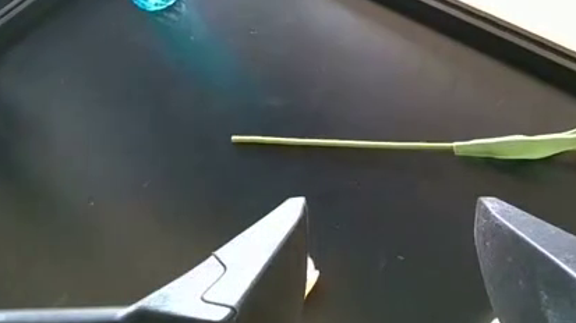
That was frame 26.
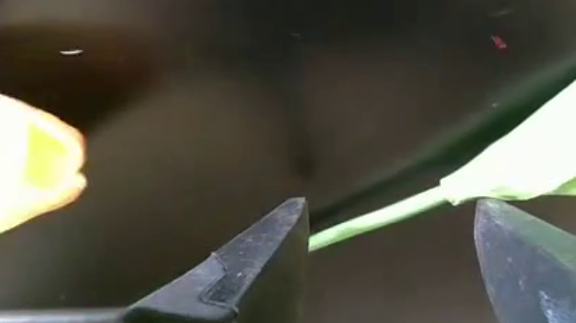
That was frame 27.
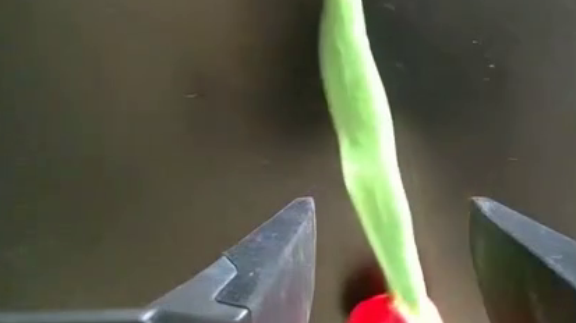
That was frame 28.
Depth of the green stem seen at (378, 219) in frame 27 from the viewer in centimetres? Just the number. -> 12.8
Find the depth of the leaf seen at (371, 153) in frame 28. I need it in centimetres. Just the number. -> 12.3
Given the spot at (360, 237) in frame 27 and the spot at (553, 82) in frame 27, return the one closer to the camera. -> spot at (553, 82) in frame 27
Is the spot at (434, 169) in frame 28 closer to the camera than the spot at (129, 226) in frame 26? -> Yes.
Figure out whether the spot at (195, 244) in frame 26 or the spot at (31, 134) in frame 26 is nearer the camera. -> spot at (195, 244) in frame 26
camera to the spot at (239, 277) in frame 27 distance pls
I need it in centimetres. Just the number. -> 6.8
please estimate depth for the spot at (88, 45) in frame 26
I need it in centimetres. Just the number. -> 49.7
